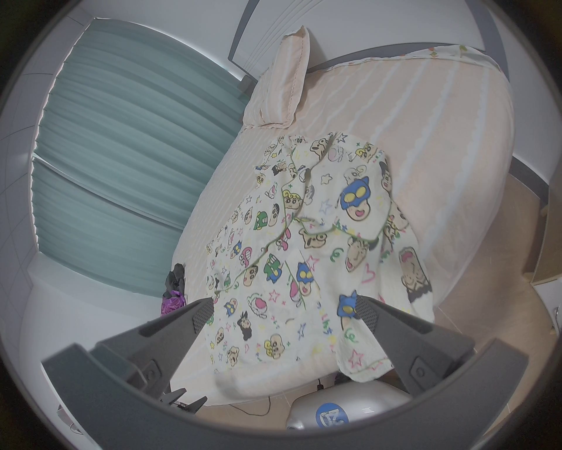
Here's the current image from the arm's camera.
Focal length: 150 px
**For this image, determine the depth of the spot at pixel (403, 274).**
approximately 136 mm

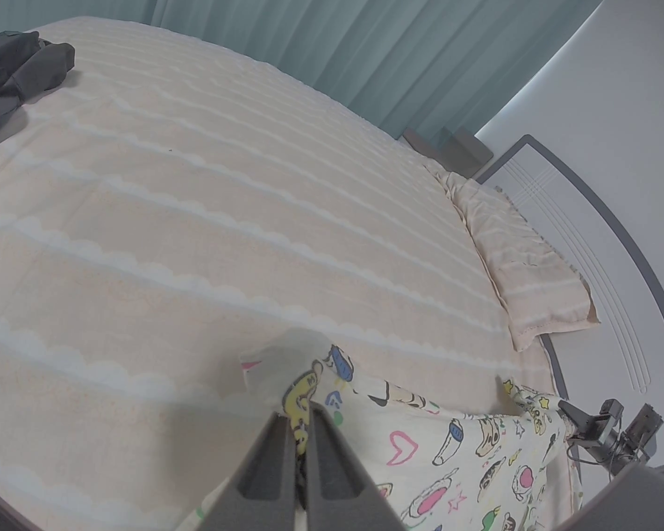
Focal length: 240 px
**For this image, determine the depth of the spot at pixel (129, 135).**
approximately 200 mm

